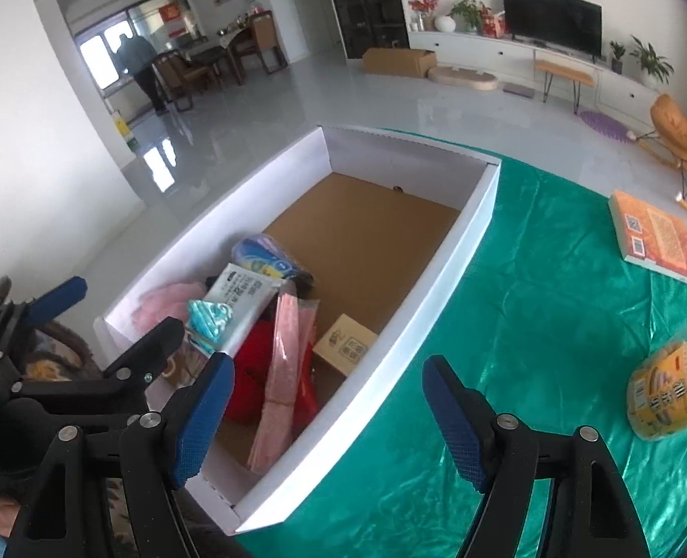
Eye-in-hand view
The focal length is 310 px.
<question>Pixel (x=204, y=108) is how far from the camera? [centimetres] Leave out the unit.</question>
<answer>286.0</answer>
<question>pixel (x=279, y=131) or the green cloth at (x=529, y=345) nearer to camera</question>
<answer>green cloth at (x=529, y=345)</answer>
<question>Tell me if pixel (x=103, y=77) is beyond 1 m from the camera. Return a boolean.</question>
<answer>True</answer>
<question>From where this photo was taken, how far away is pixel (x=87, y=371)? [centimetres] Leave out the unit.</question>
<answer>11.0</answer>
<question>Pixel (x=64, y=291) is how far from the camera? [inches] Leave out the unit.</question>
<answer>6.9</answer>
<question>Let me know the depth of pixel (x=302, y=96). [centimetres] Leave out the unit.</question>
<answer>239.6</answer>
